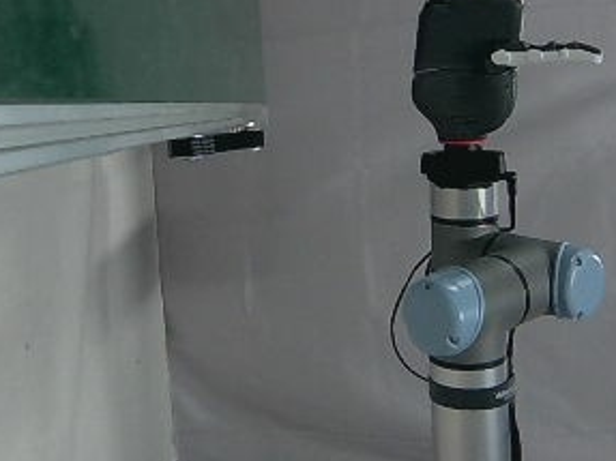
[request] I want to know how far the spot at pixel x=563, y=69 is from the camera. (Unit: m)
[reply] About 1.391 meters from the camera.
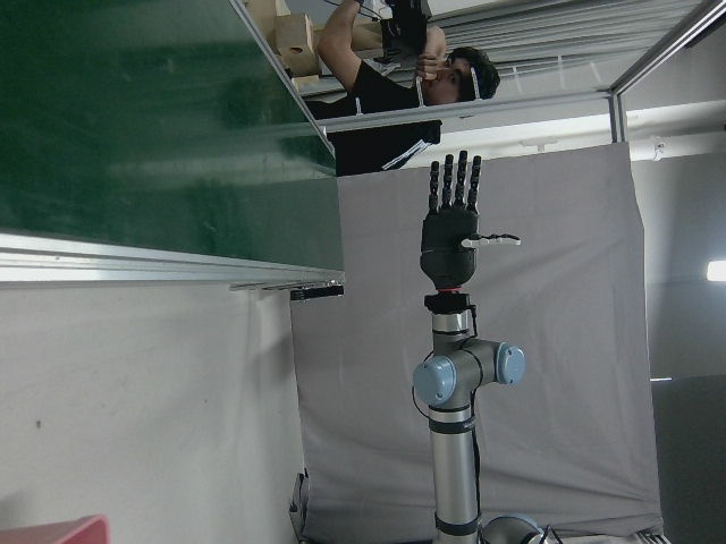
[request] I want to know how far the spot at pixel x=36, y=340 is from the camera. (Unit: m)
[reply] About 0.480 meters from the camera.
